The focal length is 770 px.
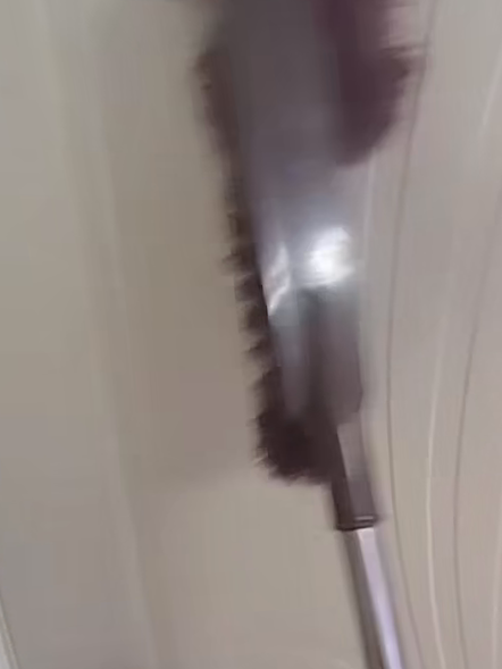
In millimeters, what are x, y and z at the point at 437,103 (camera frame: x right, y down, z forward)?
(106, -126, 435)

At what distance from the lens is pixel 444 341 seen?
0.48 m

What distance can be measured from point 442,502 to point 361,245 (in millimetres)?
186

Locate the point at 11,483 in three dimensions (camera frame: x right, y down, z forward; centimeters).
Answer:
(-19.6, 12.9, 67.7)

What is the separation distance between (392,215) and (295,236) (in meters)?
0.12

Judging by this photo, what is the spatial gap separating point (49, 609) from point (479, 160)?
1.765 feet

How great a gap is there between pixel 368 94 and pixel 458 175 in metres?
0.07

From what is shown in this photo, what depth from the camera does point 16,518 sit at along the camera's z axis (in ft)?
2.26

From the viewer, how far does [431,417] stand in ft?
1.64

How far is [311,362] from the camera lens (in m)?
0.37

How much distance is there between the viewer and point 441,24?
421mm

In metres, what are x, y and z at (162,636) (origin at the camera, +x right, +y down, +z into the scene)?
(-0.077, 0.271, 0.677)

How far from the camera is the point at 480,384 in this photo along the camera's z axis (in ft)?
1.56

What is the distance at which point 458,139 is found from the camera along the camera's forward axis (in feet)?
1.44

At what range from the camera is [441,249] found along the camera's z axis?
46.1cm

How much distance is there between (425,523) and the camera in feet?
1.72

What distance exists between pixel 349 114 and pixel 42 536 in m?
0.45
